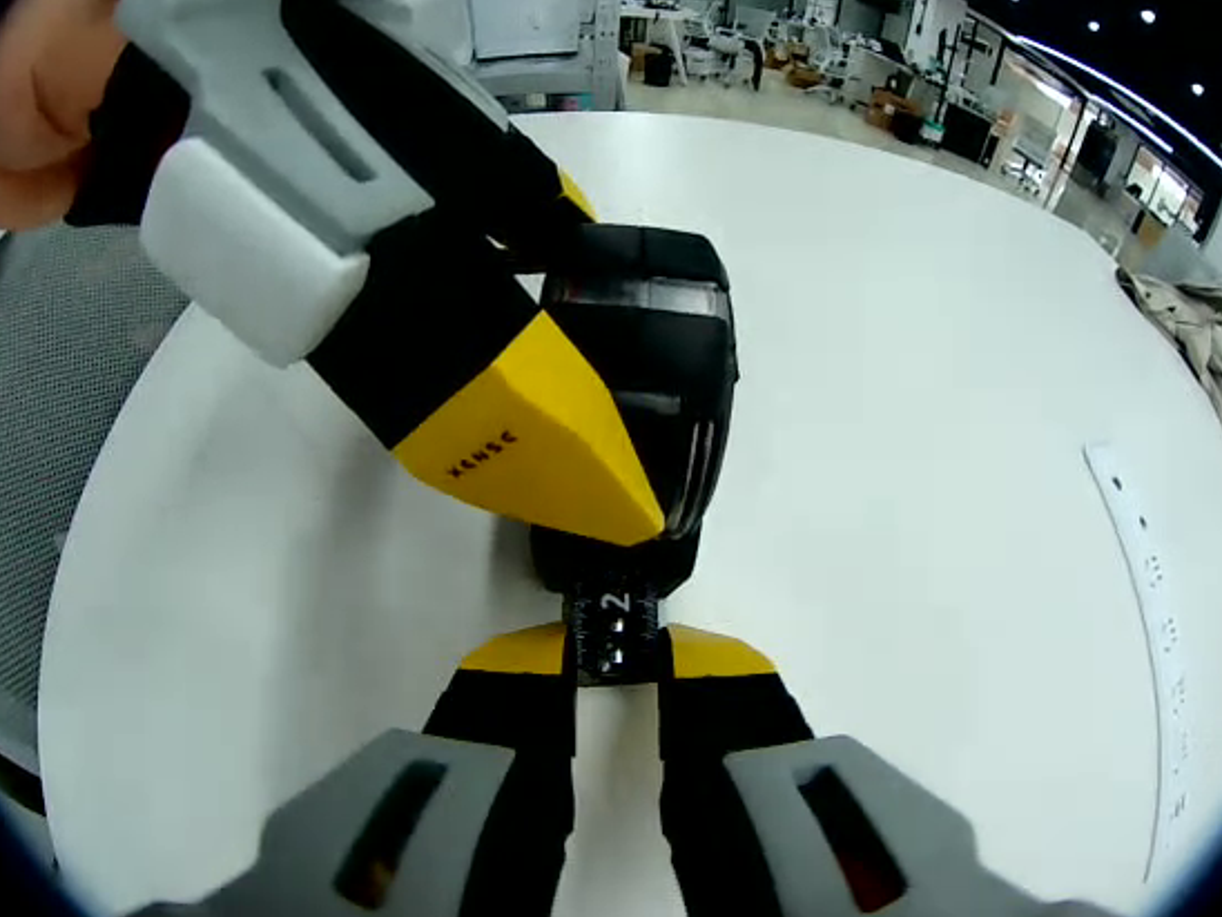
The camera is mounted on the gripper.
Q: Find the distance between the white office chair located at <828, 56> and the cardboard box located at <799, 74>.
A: About 440 millimetres.
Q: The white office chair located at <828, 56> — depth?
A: About 3577 millimetres.
